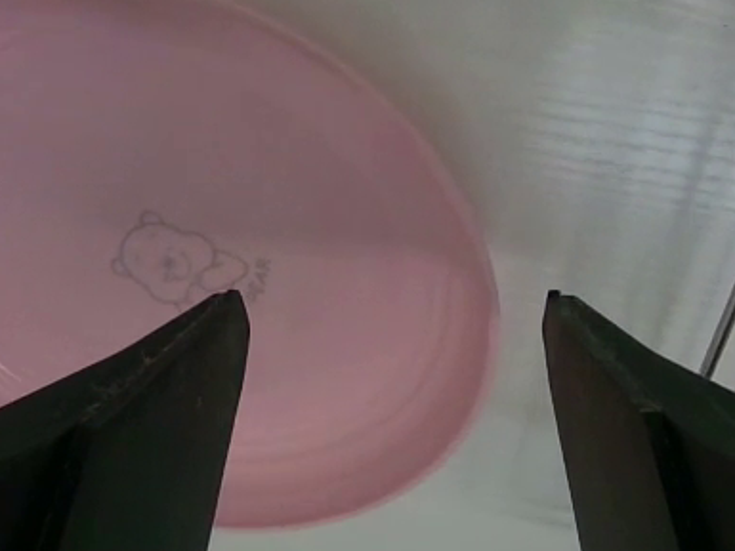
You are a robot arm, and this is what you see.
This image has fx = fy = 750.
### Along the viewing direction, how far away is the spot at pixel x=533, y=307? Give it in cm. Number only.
22.0

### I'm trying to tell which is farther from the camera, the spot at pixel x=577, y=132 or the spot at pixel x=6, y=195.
spot at pixel x=6, y=195

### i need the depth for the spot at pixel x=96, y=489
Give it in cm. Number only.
8.9

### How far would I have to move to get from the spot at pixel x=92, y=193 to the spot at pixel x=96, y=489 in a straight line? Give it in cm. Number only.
14.6

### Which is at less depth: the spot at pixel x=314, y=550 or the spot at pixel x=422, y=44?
spot at pixel x=422, y=44

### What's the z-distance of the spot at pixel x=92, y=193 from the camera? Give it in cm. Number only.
21.8

